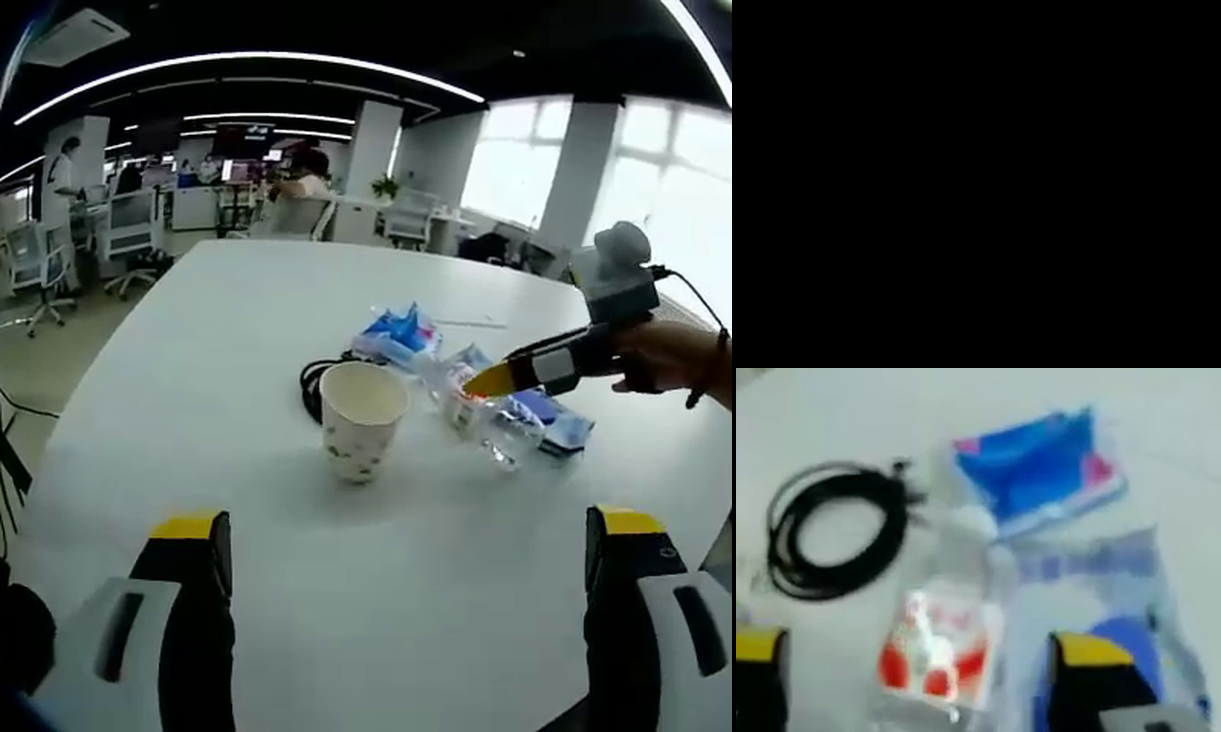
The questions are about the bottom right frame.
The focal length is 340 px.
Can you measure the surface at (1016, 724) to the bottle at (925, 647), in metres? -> Approx. 0.067 metres
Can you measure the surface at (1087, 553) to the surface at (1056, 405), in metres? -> Approx. 0.202 metres
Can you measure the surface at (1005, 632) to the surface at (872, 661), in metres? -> Approx. 0.076 metres
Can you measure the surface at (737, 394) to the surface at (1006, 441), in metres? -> Approx. 0.413 metres
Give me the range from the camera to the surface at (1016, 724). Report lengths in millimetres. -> Approx. 156 millimetres
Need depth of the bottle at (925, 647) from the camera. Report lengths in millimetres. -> Approx. 136 millimetres
